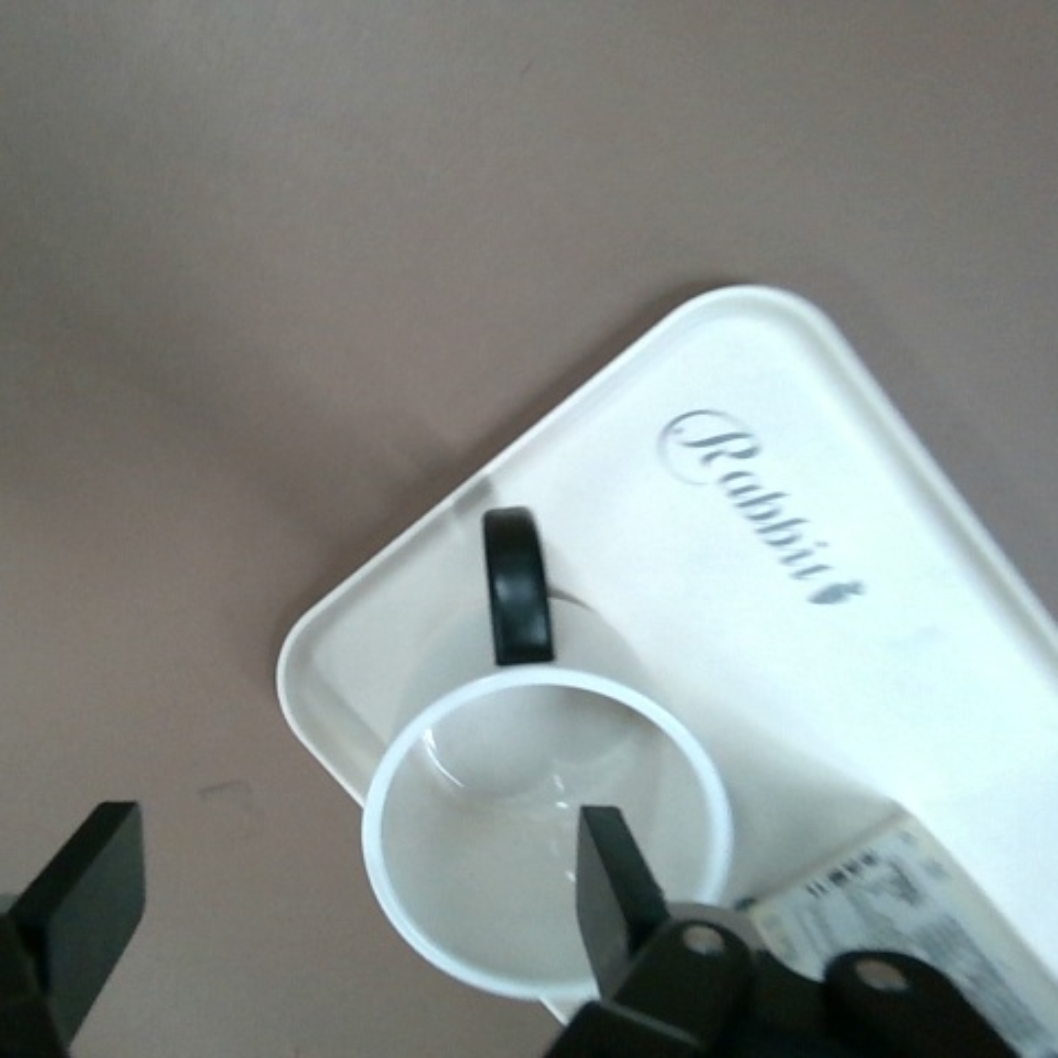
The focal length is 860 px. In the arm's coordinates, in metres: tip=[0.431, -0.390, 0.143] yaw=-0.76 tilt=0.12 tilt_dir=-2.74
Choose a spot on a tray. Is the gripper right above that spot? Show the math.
Tray: at (730, 494)
Spot straight below the gripper: (381, 745)
Error right in the picture: about 0.110 m
Error up in the picture: about 0.050 m
Picture right, in the arm's axes = (cos(yaw), sin(yaw)) = (cos(-0.76), sin(-0.76)) = (0.725, -0.689)
Picture up, in the arm's axes = (-sin(yaw), cos(yaw)) = (0.689, 0.725)
Move = error right * picture right + error up * picture up = 0.110 * (0.725, -0.689) + 0.050 * (0.689, 0.725) = (0.114, -0.040) m
Target = tip + move = (0.431, -0.390) + (0.114, -0.040) = (0.545, -0.430) m
Distance to move = sqrt(0.114^2 + (-0.040)^2) = 0.121 m
Lined up (within 0.02 m)? 0.121 >= 0.02, so no
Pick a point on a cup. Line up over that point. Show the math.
Cup: at (505, 748)
Spot straight below the gripper: (381, 745)
Error right in the picture: about 0.036 m
Error up in the picture: about -0.040 m
Picture right, in the arm's axes = (cos(yaw), sin(yaw)) = (cos(-0.76), sin(-0.76)) = (0.725, -0.689)
Picture up, in the arm's axes = (-sin(yaw), cos(yaw)) = (0.689, 0.725)
Move = error right * picture right + error up * picture up = 0.036 * (0.725, -0.689) + (-0.040) * (0.689, 0.725) = (-0.001, -0.054) m
Target = tip + move = (0.431, -0.390) + (-0.001, -0.054) = (0.430, -0.444) m
Distance to move = sqrt((-0.001)^2 + (-0.054)^2) = 0.054 m
Lined up to begin with (within 0.02 m)? 0.054 >= 0.02, so no
